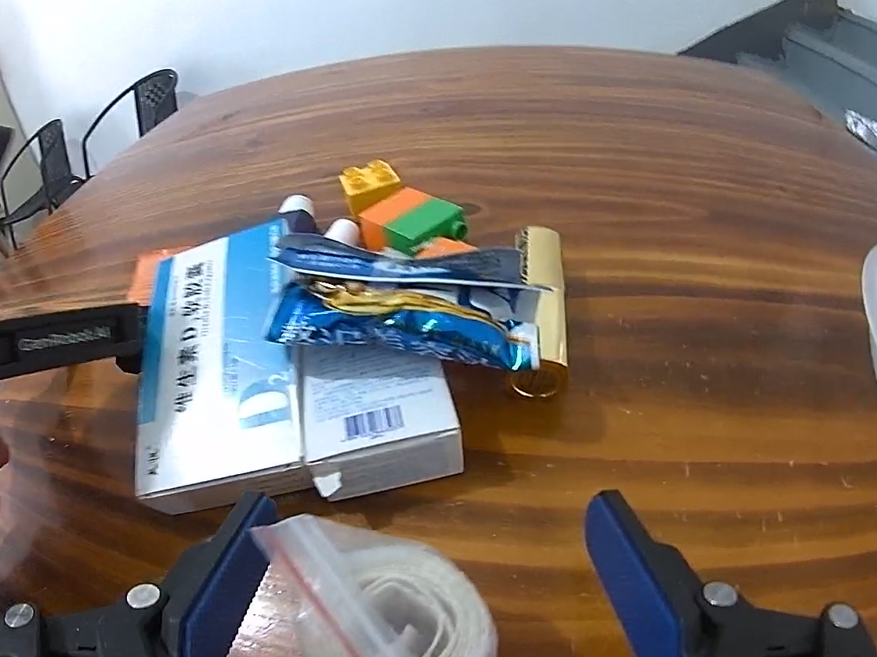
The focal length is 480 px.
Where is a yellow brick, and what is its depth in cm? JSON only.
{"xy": [368, 184], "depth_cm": 25.7}
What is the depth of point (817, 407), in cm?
14.4
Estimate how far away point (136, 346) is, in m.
0.158
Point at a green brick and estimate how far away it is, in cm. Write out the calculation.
Location: (432, 219)
Opposite edges: (385, 235), (462, 215)
Size in pixels = √((462 − 385)² + (235 − 215)²) = 80 px
Physical size ≈ 3.5 cm
Depth = focal length × physical size ÷ size in pixels = 480 × 3.5 ÷ 80 = 21.0 cm
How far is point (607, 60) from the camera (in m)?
0.504
